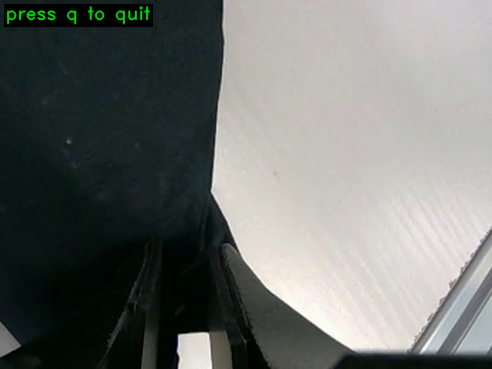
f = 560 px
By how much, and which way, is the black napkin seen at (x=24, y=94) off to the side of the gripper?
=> It's 3.5 cm to the left.
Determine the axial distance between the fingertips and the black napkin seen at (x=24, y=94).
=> 1.7 cm from the fingertips.
